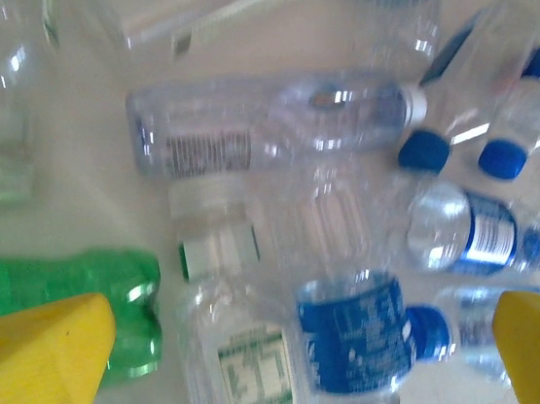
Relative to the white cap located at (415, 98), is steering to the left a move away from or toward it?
Away from.
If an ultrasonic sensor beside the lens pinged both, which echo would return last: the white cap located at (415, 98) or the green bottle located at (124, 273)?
The white cap.
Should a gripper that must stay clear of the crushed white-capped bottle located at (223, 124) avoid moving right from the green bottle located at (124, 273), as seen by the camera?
Yes.
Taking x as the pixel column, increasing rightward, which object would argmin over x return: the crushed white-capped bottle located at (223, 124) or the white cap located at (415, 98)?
The crushed white-capped bottle.
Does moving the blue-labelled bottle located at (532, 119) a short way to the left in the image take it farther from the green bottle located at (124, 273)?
No.
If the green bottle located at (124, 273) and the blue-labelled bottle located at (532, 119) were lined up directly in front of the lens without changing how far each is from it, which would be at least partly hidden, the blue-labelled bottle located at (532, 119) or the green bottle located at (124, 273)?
The blue-labelled bottle.
